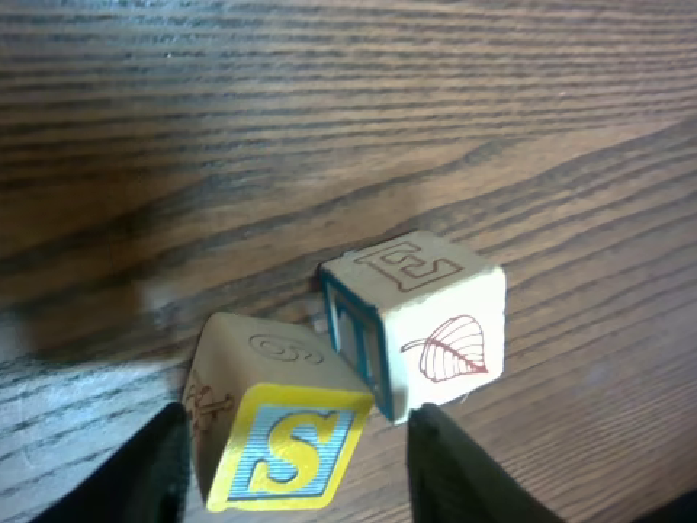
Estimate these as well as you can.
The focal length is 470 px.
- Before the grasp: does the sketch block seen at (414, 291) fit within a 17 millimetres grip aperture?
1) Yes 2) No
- 2
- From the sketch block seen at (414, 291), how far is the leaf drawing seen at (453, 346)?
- 15 millimetres.
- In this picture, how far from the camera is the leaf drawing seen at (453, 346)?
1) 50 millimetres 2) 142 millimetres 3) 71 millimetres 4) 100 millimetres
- 4
